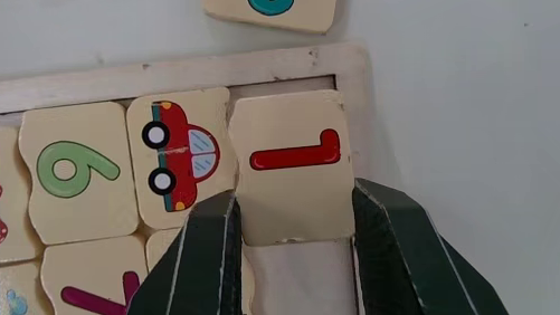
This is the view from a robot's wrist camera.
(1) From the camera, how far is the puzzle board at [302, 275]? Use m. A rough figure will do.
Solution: About 0.12 m.
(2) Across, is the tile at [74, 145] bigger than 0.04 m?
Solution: no
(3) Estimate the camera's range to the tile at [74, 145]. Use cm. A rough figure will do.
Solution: 11 cm or so.
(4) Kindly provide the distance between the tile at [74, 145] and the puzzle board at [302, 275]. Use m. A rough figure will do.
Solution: That's roughly 0.07 m.
